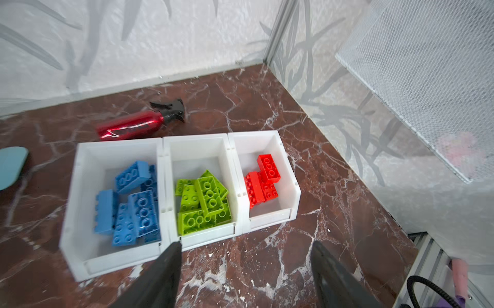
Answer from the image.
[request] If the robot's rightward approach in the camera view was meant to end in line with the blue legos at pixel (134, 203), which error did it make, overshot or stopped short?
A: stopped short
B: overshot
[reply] B
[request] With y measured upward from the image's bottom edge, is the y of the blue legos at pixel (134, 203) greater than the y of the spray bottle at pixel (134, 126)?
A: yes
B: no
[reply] B
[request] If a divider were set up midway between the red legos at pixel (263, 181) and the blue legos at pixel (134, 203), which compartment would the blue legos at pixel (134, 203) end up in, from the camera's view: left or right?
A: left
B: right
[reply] A
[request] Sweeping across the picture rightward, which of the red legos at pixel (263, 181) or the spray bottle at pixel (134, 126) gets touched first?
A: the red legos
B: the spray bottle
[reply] B
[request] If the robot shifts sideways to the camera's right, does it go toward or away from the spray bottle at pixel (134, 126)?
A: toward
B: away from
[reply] B
